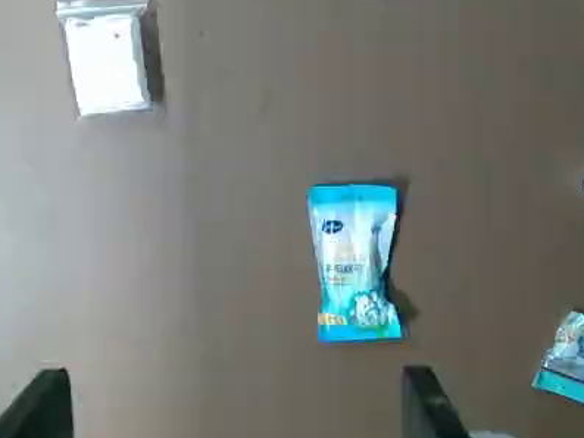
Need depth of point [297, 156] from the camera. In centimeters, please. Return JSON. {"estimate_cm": 60.3}
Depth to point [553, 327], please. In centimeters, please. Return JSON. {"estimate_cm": 65.2}
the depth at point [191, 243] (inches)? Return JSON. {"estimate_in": 24.7}
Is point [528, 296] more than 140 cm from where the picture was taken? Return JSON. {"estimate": false}
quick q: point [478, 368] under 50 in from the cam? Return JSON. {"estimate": true}
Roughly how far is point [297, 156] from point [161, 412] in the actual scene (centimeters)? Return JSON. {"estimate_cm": 34.1}
